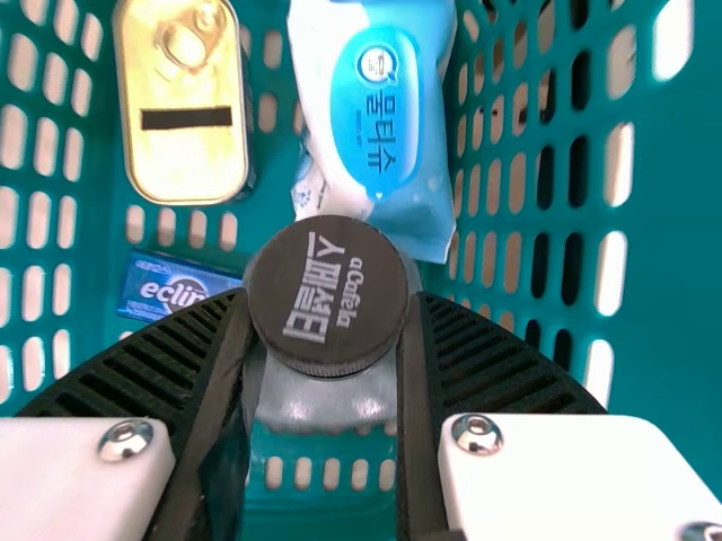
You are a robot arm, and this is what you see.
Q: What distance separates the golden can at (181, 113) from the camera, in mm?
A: 207 millimetres
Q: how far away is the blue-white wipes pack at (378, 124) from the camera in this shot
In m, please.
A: 0.211 metres
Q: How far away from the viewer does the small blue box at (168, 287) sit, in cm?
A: 23.8 centimetres
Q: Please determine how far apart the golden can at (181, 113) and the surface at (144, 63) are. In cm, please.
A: 2.8 centimetres
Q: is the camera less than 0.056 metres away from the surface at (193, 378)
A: no
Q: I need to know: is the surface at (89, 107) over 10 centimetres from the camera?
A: yes
